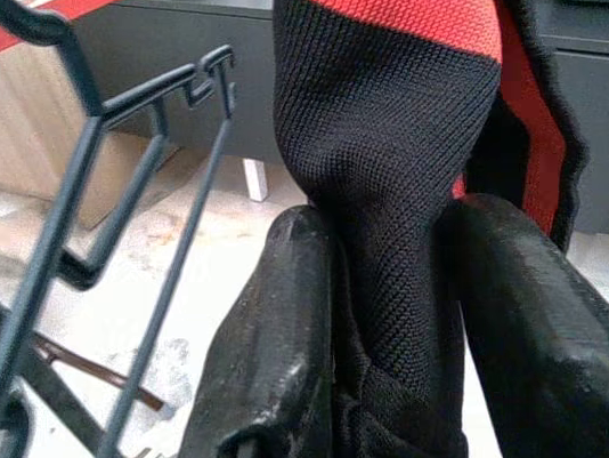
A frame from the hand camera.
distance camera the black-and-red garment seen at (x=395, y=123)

0.083 metres

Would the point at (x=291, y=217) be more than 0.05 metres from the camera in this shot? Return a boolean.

true

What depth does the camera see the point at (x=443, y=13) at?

0.082 metres

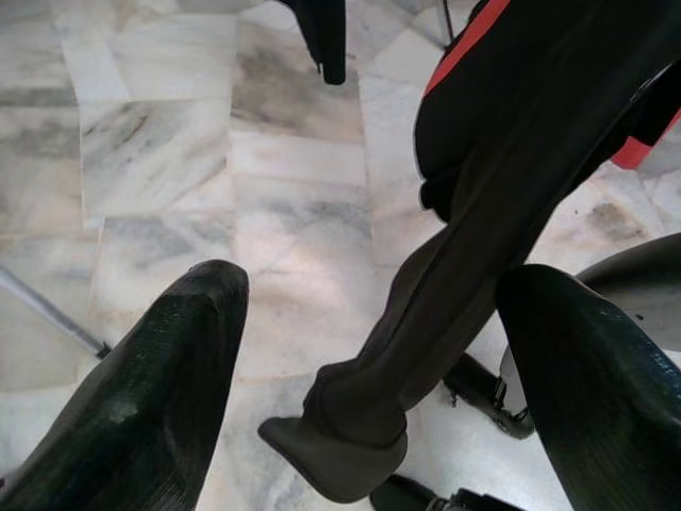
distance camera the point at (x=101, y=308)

0.813 metres

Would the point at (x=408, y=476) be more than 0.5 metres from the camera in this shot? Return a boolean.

true

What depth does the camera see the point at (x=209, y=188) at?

0.933 metres

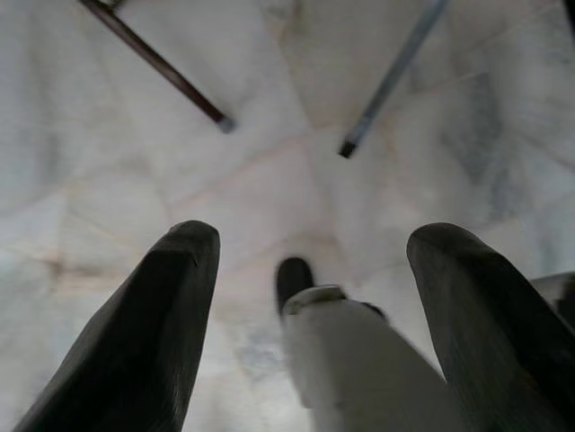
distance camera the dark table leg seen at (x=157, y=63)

0.518 metres

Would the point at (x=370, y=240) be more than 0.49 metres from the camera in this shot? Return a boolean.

true

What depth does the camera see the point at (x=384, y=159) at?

0.650 metres

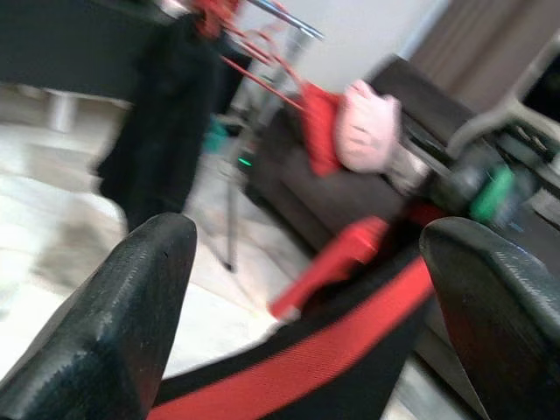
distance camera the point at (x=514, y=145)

0.194 metres

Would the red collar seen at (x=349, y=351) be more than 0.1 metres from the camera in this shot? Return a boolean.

true

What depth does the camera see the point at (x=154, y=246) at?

0.075 metres

